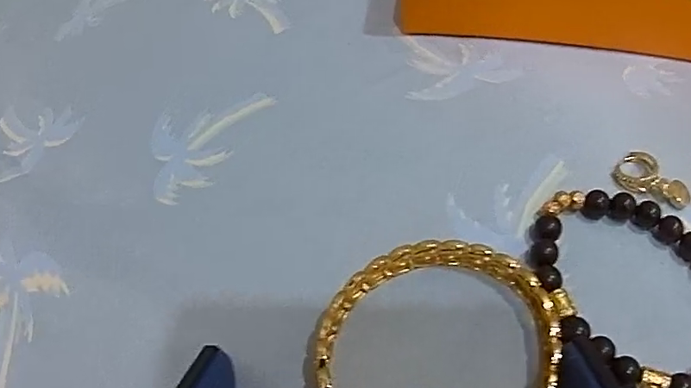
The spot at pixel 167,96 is 0 centimetres above the bed.
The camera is 12 centimetres above the bed.
